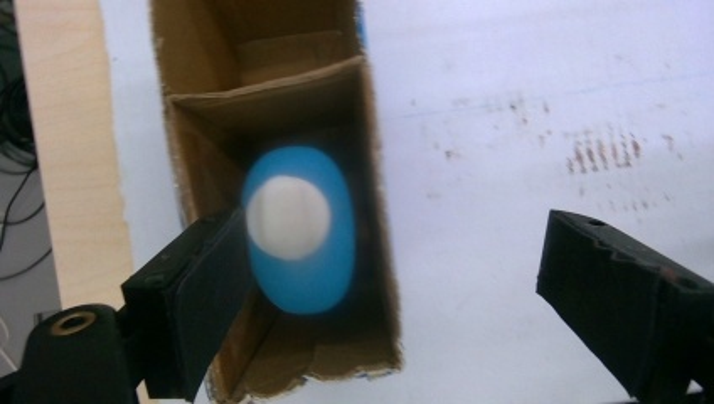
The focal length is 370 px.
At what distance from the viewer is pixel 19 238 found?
100.7cm

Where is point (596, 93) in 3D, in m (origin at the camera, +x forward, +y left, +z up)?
(0.344, -0.227, 0.104)

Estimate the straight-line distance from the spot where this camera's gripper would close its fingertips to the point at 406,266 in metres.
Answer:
0.235

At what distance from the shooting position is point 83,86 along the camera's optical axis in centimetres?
35.0

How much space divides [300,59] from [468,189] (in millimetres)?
196

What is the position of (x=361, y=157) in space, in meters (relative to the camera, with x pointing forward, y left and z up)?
(0.323, -0.003, 0.040)

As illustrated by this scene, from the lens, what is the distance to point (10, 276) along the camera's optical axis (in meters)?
1.007

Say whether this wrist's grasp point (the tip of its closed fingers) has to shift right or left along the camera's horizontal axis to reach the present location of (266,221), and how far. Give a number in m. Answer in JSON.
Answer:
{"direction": "left", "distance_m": 0.046}

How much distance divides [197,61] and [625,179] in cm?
37.9

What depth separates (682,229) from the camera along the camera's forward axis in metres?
0.347

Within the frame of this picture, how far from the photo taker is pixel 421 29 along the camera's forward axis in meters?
0.341

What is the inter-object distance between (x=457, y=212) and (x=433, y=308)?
0.092 metres

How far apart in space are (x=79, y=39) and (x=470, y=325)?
0.462 meters

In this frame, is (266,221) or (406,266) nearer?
(266,221)

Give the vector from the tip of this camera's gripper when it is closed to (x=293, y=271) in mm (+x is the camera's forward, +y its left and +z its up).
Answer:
(43, 37, -22)

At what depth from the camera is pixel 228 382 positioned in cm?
18.5

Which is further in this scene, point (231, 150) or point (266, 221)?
point (231, 150)

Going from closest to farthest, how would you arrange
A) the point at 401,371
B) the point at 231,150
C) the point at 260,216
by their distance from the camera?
the point at 260,216, the point at 231,150, the point at 401,371

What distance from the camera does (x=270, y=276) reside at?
0.160 metres

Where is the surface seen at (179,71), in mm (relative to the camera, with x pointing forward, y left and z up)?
(190, 93, 69)

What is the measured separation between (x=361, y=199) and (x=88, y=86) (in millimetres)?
287

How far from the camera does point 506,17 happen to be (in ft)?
1.123

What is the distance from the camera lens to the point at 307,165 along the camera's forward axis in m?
0.166

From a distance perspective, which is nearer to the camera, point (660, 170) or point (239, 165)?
point (239, 165)

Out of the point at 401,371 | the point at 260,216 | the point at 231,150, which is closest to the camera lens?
the point at 260,216

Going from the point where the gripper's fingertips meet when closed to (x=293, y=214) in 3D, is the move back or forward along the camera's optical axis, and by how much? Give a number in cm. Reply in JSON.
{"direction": "forward", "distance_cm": 3.2}
